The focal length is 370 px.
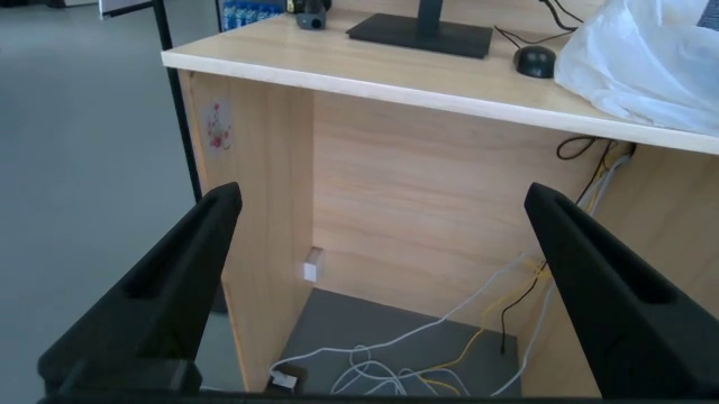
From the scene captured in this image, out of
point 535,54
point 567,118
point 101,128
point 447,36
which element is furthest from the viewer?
point 101,128

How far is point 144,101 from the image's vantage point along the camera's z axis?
2.42 m

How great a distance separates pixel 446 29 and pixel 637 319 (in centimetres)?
63.5

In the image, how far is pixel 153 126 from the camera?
7.266ft

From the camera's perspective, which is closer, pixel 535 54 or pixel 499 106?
pixel 499 106

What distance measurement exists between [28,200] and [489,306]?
2173 millimetres

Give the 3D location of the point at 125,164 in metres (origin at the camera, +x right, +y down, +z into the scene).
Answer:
(-1.249, -0.254, 1.991)

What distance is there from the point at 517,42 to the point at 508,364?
35.05 inches

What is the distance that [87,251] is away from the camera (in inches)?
62.24

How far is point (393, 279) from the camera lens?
1.16 meters

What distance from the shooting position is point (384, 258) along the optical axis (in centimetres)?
111.4

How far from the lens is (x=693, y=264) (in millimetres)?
549

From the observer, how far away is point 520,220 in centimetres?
92.2

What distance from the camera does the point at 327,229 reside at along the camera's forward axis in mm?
1100

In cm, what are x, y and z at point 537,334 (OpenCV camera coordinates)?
(50.5, 34.3, 100.5)

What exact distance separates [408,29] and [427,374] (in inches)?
35.83

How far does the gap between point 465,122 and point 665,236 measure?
0.42m

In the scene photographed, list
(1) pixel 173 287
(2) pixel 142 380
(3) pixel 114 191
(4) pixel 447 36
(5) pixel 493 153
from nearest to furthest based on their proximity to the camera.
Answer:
(2) pixel 142 380 < (1) pixel 173 287 < (4) pixel 447 36 < (5) pixel 493 153 < (3) pixel 114 191

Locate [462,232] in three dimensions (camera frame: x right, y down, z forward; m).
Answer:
(0.289, 0.060, 0.986)

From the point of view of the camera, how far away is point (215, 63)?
0.46m

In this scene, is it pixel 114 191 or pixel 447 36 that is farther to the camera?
pixel 114 191

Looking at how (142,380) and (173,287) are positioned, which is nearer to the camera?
(142,380)

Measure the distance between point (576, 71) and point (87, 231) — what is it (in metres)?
1.95
